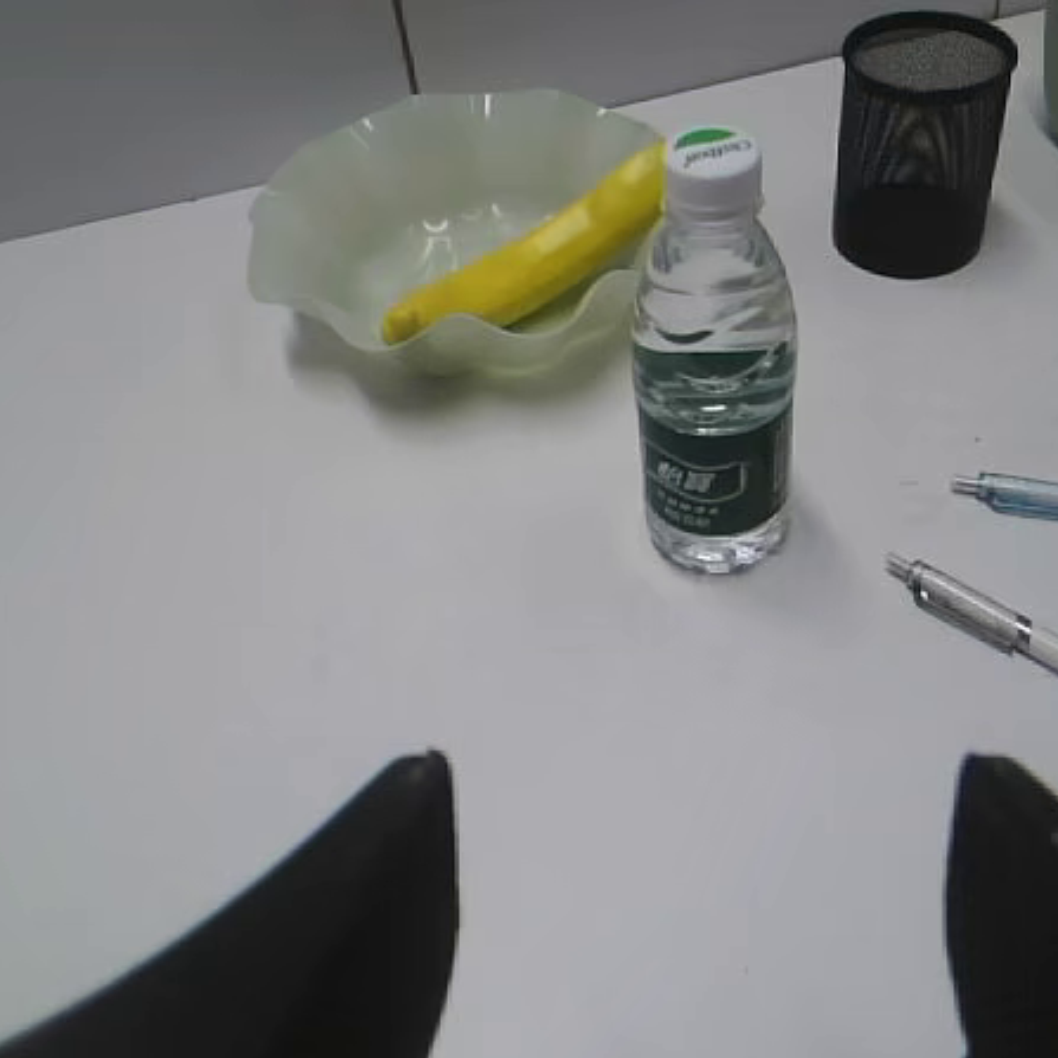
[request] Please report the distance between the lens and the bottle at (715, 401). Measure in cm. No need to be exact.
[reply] 39
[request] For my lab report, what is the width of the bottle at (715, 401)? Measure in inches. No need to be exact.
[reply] 2
